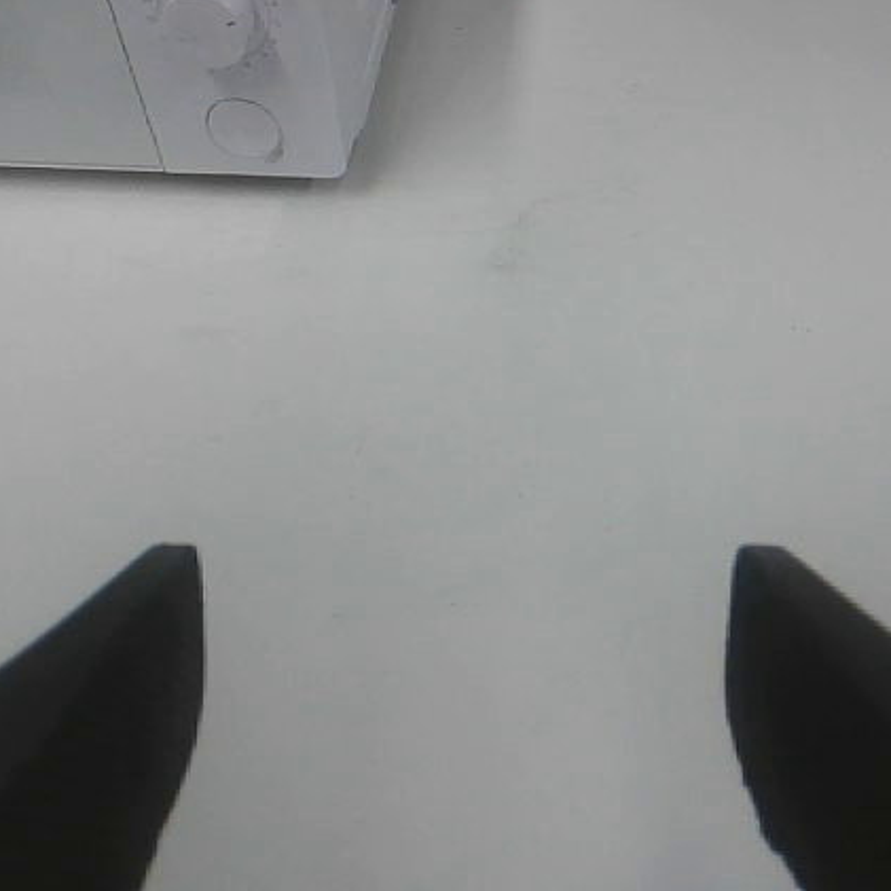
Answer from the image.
side offset from the gripper to the microwave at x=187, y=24 (centimetres; positive means right) ... -11.1
fingertips to the microwave along approach axis (centimetres) ... 36.8
wrist frame vert delta from the tool axis to the microwave (centimetres; count down as positive) ... -3.8
